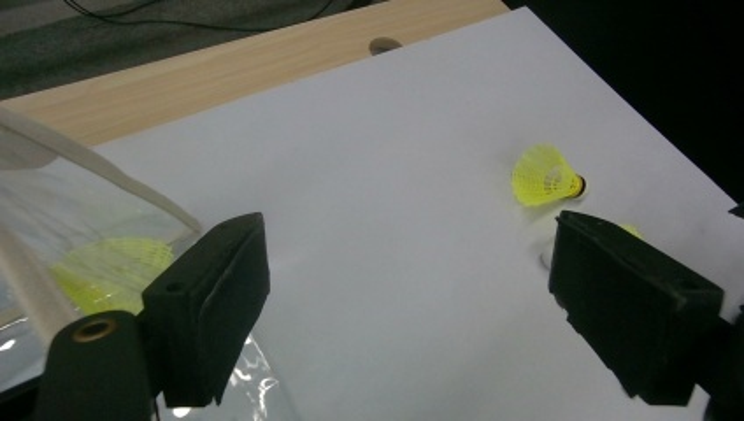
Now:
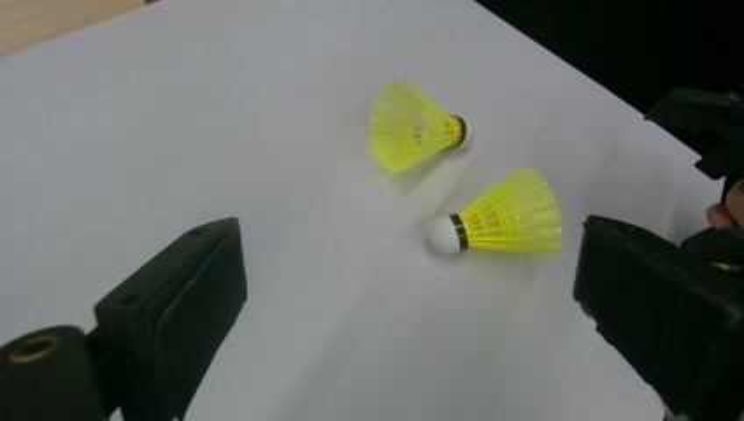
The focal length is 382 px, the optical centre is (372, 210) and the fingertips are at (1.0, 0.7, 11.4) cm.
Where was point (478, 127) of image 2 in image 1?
[593, 187]
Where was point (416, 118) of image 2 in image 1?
[549, 171]
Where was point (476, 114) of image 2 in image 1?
[593, 177]
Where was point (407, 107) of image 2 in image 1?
[545, 162]
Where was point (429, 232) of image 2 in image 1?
[544, 251]
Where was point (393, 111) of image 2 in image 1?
[534, 162]
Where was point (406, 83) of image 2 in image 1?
[552, 146]
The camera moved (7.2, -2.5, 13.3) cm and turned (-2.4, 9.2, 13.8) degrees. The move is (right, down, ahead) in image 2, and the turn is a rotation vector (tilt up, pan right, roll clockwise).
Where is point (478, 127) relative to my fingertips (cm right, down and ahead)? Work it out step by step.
Same point in image 1: (593, 187)
Lens distortion: small
With the camera's turn undone = (593, 187) rotated by (2.4, -9.2, -13.8) degrees = (506, 132)
Disparity in x = 506 - 478 = 28 px
Pixels from centre = 506 - 372 = 134 px
Depth = (focal length * move right - pixels from centre * move ahead) / disparity = (382 * 7.2 - 134 * 13.3) / 28 = (2750.4 - 1782.2) / 28 = 968.2 / 28 = 34.6 cm
Right of the camera = (x - centre x) * depth / focal length = (478 - 372) * 34.6 / 382 = 9.6 cm
Down from the camera = (y - centre y) * depth / focal length = (127 - 210) * 34.6 / 382 = -7.5 cm
From the fingertips = (right, down, depth) - fingertips = (9.6, -7.5, 34.6) - (1.0, 0.7, 11.4) = (8.6, -8.2, 23.2) cm
Would the fingertips close on that exact spot? no
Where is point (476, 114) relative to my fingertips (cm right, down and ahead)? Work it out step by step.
Same point in image 1: (593, 177)
Lens distortion: small, but the shift is too small to rely on once the turn is undone
Depth ≈ 34.6 cm
Right of the camera = (x - centre x) * depth / focal length = (476 - 372) * 34.6 / 382 = 9.4 cm
Down from the camera = (y - centre y) * depth / focal length = (114 - 210) * 34.6 / 382 = -8.7 cm
From the fingertips = (right, down, depth) - fingertips = (9.4, -8.7, 34.6) - (1.0, 0.7, 11.4) = (8.4, -9.4, 23.2) cm
Would the fingertips close on that exact spot? no
